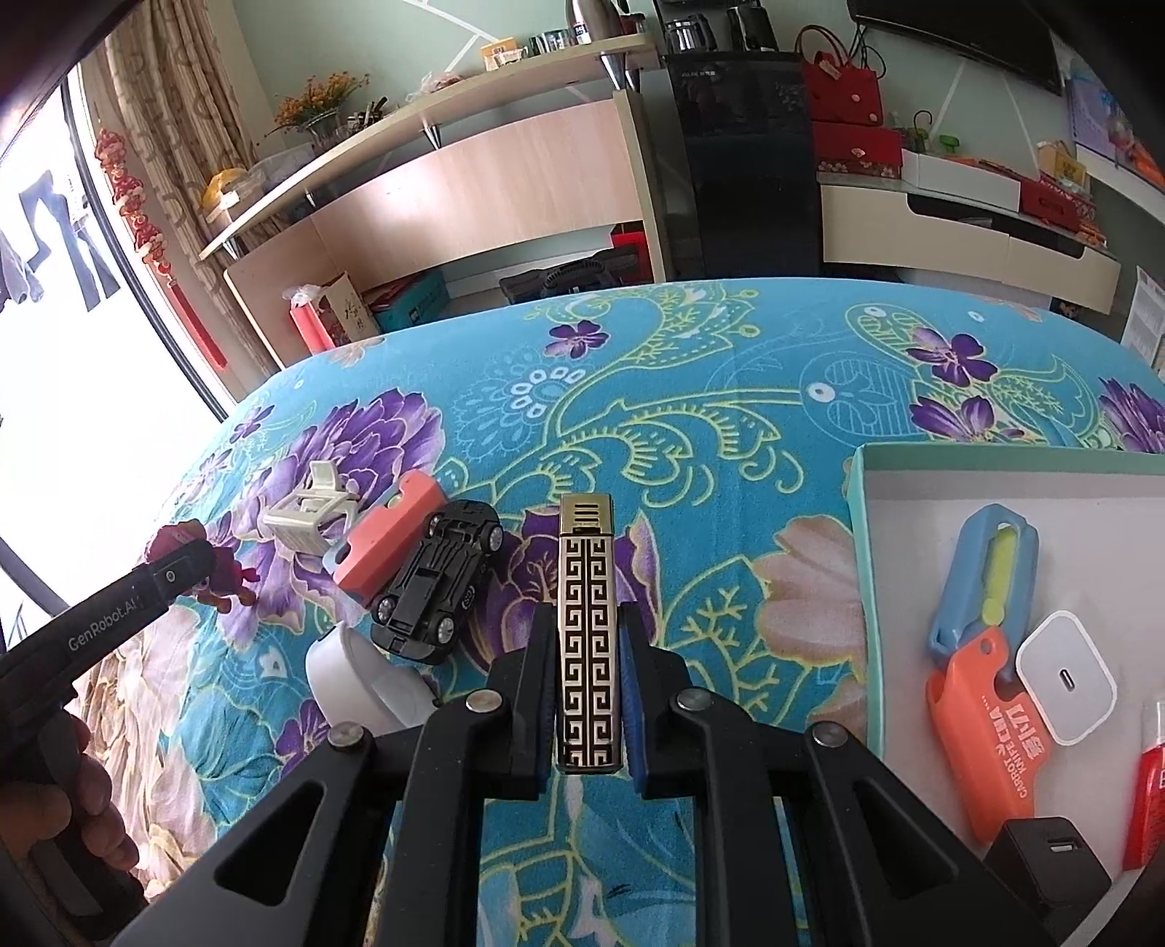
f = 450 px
The gold patterned lighter @ [588, 728]: how wide?
=> 1.4cm
For the teal box @ [422, 304] and the black toy car @ [422, 610], whose distance to the camera is larger?
=> the teal box
distance camera the gold patterned lighter @ [588, 728]
=> 9.4cm
